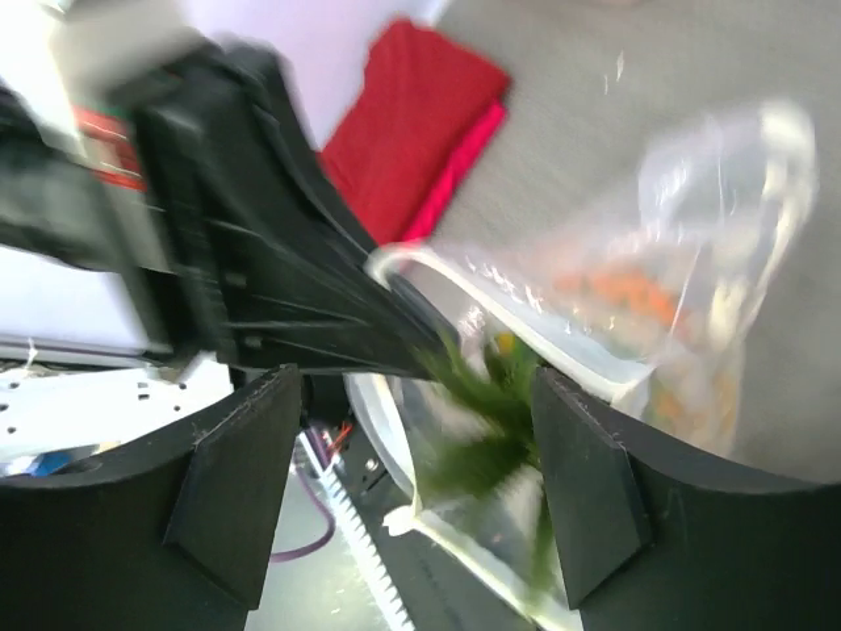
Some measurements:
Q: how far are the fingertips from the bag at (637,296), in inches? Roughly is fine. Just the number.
11
